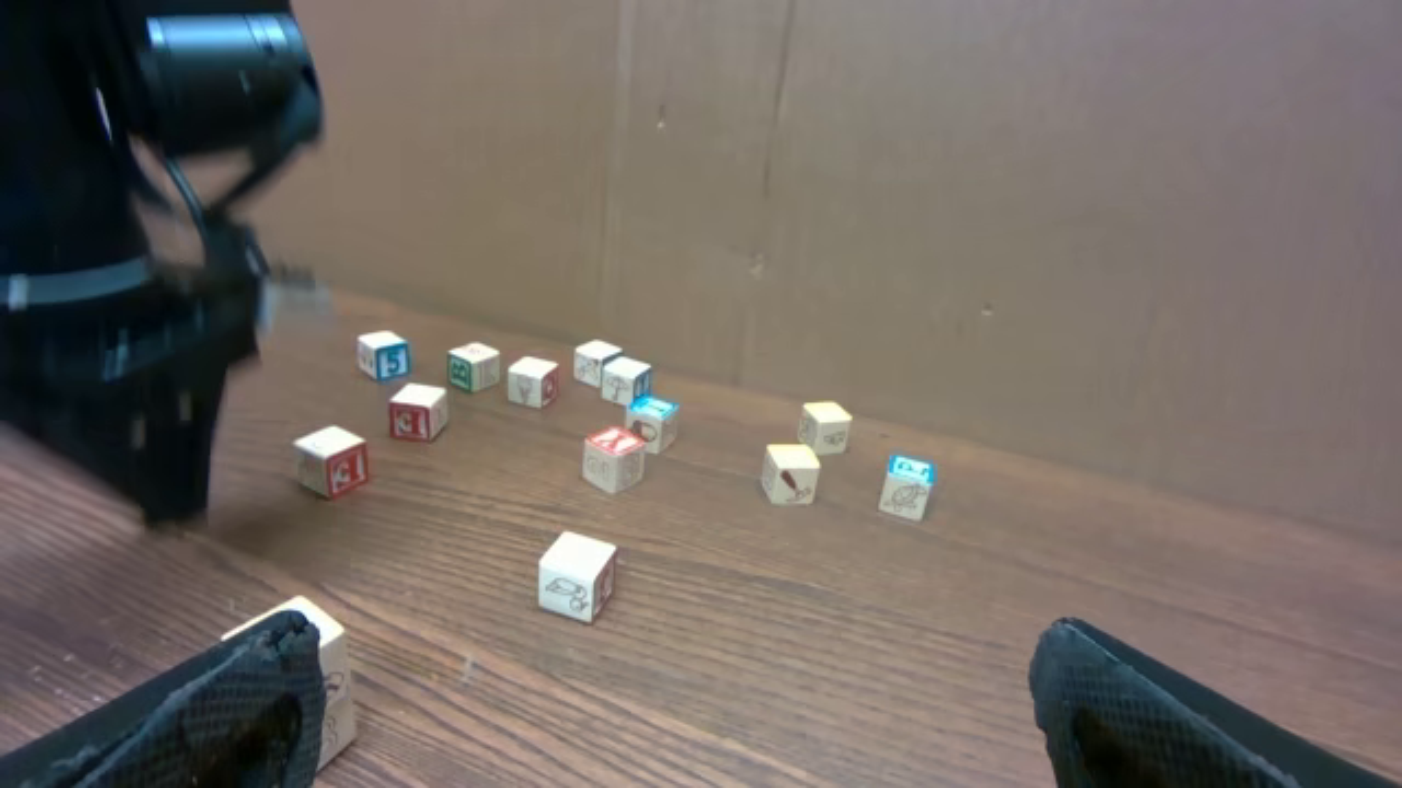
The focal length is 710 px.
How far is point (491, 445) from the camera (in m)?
0.51
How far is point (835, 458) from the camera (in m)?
0.55
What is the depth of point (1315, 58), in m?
0.45
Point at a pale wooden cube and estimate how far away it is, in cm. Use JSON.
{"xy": [581, 559], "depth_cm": 35.8}
